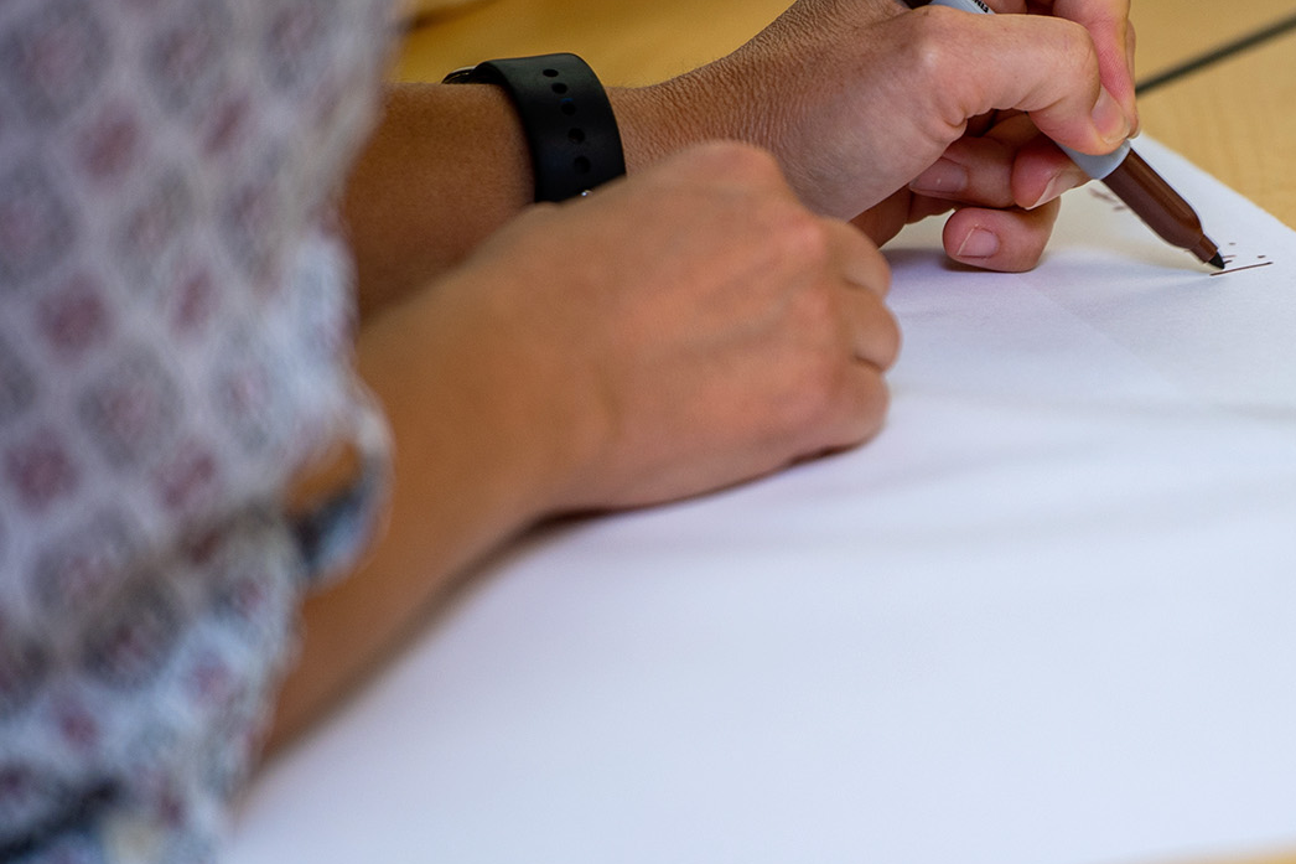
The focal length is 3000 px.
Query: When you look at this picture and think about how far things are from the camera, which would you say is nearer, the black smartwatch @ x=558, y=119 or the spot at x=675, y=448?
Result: spot at x=675, y=448
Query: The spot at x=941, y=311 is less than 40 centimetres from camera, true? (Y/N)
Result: N.
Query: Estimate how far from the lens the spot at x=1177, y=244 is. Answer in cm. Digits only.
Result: 68.1
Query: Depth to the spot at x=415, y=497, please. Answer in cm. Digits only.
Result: 53.9
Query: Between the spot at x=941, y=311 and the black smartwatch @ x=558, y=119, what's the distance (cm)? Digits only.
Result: 9.8
